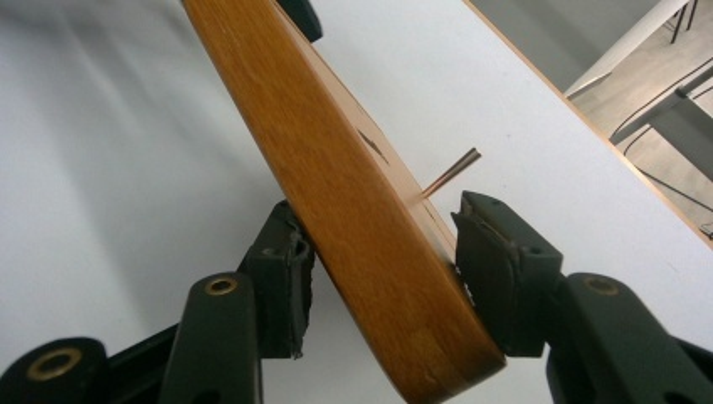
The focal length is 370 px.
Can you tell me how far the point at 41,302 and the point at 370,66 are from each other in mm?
274

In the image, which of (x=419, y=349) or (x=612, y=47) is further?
(x=612, y=47)

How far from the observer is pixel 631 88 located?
2144 mm

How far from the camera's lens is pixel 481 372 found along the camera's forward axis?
0.071 meters

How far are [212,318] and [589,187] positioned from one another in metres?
0.371

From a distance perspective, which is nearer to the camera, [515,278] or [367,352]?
[515,278]

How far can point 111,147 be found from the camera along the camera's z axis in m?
0.201

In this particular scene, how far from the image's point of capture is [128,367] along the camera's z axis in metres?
0.060

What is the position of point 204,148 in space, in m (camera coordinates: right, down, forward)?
(-0.092, -0.032, 0.221)

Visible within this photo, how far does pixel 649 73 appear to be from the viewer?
237.3cm

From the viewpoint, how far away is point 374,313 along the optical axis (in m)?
0.075

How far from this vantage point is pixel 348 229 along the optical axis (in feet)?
0.258

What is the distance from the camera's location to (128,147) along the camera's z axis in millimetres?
204

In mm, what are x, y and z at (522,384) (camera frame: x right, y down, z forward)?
(97, 106, 211)

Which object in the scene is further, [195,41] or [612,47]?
[612,47]

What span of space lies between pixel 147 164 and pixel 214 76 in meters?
0.085

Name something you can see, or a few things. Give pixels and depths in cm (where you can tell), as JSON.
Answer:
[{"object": "peg", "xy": [453, 170]}, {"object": "block", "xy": [337, 194], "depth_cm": 8.0}]

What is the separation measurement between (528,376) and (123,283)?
0.226 meters
